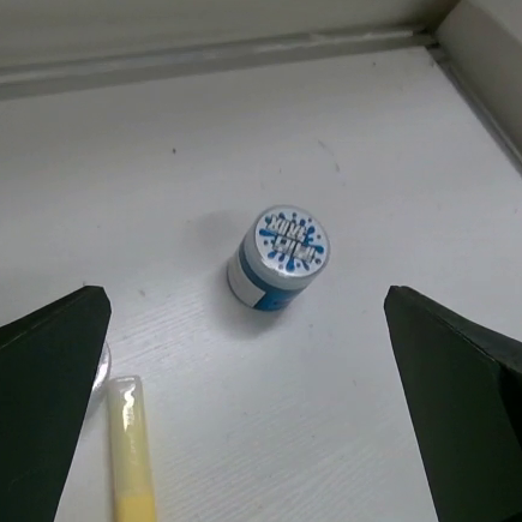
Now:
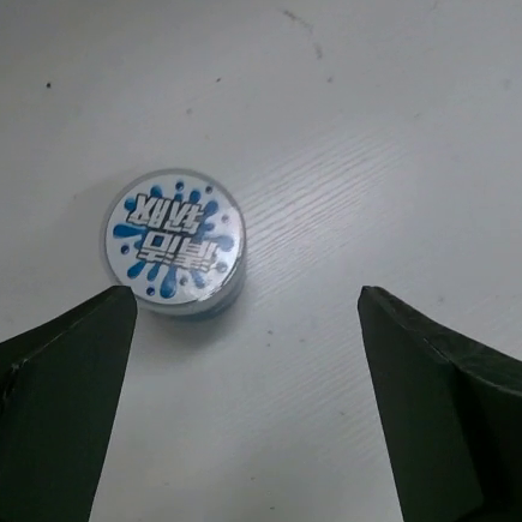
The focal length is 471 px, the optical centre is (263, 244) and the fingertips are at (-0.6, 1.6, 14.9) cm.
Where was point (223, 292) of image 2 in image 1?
[314, 277]
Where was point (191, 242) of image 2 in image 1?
[301, 245]
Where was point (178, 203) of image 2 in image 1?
[293, 224]
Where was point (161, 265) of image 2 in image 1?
[285, 255]
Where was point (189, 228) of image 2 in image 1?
[299, 238]
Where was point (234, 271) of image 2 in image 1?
[323, 265]
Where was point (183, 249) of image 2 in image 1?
[297, 248]
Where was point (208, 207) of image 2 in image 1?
[309, 229]
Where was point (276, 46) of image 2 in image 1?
[313, 159]
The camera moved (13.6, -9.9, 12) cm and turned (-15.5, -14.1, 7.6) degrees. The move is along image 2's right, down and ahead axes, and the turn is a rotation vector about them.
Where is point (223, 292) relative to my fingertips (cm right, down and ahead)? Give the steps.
In image 1: (314, 277)
Lens distortion: small
With the camera's turn undone = (314, 277) rotated by (15.5, 14.1, -7.6) degrees = (435, 130)
Parallax in x = 435 - 223 = 212 px
Pixels from centre = 435 - 263 = 172 px
Depth = (focal length * move right - pixels from centre * move ahead) / parallax = (471 * 13.6 - 172 * 12) / 212 = (6405.6 - 2064) / 212 = 4341.6 / 212 = 20.5 cm
Right of the camera = (x - centre x) * depth / focal length = (223 - 263) * 20.5 / 471 = -1.7 cm
Down from the camera = (y - centre y) * depth / focal length = (292 - 244) * 20.5 / 471 = 2.1 cm
From the fingertips = (right, down, depth) - fingertips = (-1.7, 2.1, 20.5) - (-0.6, 1.6, 14.9) = (-1.1, 0.5, 5.6) cm
If I closed now, would that point be between the fingertips? no
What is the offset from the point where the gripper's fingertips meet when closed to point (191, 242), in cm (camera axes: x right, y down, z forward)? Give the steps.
In image 1: (301, 245)
Lens distortion: small
With the camera's turn undone = (301, 245) rotated by (15.5, 14.1, -7.6) degrees = (418, 97)
Parallax in x = 418 - 191 = 227 px
Pixels from centre = 418 - 263 = 155 px
Depth = (focal length * move right - pixels from centre * move ahead) / parallax = (471 * 13.6 - 155 * 12) / 227 = (6405.6 - 1860) / 227 = 4545.6 / 227 = 20.0 cm
Right of the camera = (x - centre x) * depth / focal length = (191 - 263) * 20.0 / 471 = -3.1 cm
Down from the camera = (y - centre y) * depth / focal length = (242 - 244) * 20.0 / 471 = -0.1 cm
From the fingertips = (right, down, depth) - fingertips = (-3.1, -0.1, 20.0) - (-0.6, 1.6, 14.9) = (-2.5, -1.7, 5.1) cm
If I closed now, would that point be between the fingertips? no
